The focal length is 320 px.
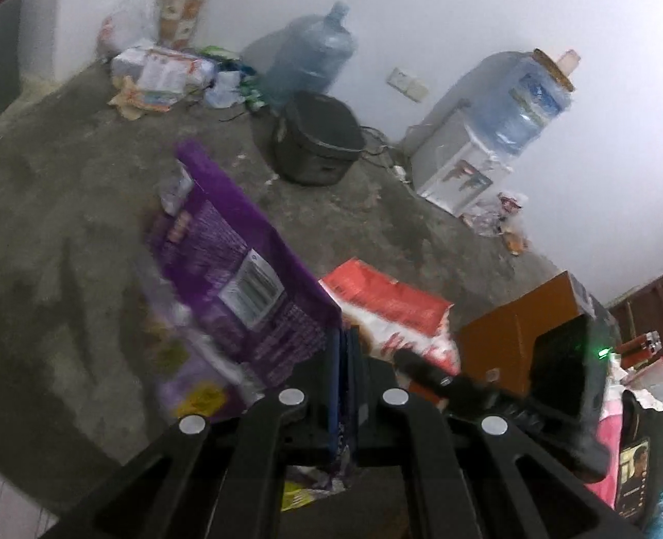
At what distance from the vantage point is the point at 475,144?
3.322 feet

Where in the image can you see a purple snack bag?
(235, 285)

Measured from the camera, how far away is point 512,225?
1522 millimetres

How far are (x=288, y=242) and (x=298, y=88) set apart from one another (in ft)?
1.906

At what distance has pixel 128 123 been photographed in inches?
28.92

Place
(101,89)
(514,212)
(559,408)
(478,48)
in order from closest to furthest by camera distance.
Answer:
(559,408) → (101,89) → (478,48) → (514,212)

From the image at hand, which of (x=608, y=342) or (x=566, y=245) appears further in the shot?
(x=566, y=245)

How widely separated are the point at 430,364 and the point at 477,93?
4.280 ft

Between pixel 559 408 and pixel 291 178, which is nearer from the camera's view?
pixel 559 408

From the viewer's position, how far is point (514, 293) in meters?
1.324

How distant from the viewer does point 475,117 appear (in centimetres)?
103.8

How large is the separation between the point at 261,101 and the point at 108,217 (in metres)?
0.672

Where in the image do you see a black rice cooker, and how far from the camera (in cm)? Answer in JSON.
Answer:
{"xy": [317, 141], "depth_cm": 79.1}

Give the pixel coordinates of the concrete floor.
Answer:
[34,249]

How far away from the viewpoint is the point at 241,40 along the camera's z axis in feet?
3.328

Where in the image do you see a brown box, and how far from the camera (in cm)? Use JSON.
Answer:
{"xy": [513, 343], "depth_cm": 80.6}

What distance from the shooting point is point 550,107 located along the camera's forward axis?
2.689 ft

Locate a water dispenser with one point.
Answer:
(466,172)

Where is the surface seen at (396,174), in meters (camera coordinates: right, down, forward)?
(0.267, -0.390, 1.253)

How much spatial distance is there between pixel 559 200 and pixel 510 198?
329mm

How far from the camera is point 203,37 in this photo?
0.995m

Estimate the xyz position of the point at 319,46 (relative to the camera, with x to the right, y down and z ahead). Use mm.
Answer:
(-48, -729, 857)
